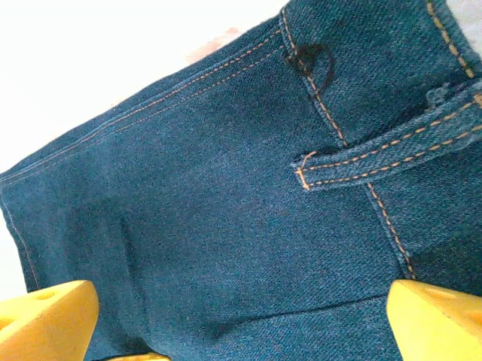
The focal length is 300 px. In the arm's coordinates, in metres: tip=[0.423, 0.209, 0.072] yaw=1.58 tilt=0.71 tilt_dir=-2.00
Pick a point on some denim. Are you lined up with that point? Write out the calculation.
Denim: at (242, 210)
Where the gripper would land if it went straight down: (302, 253)
Offset right in the image ≈ -0.033 m
Offset up in the image ≈ 0.013 m
Image right, in the arm's axes = (cos(yaw), sin(yaw)) = (cos(1.58), sin(1.58)) = (-0.009, 1.000)
Image up, in the arm's axes = (-sin(yaw), cos(yaw)) = (-1.000, -0.009)
Move = offset right × image right + offset up × image up = -0.033 × (-0.009, 1.000) + 0.013 × (-1.000, -0.009) = (-0.013, -0.033) m
New position = tip + move = (0.423, 0.209) + (-0.013, -0.033) = (0.410, 0.176) m
Length of the move = √((-0.013)² + (-0.033)²) = 0.035 m
Lined up (within 0.02 m)? 0.035 ≥ 0.02, so no
